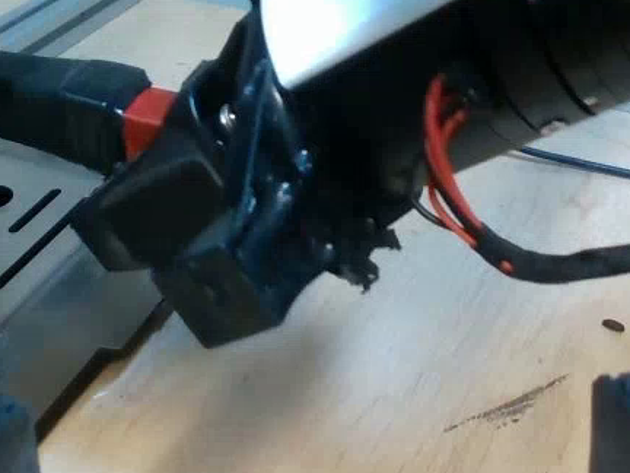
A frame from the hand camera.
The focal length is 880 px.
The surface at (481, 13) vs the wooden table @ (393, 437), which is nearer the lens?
the surface at (481, 13)
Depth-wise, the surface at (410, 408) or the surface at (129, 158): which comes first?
the surface at (129, 158)
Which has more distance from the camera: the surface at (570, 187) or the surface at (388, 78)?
the surface at (570, 187)
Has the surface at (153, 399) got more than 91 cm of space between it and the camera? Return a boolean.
false
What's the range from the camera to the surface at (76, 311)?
about 34.0 cm
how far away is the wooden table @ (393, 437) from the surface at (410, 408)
about 1.8 cm
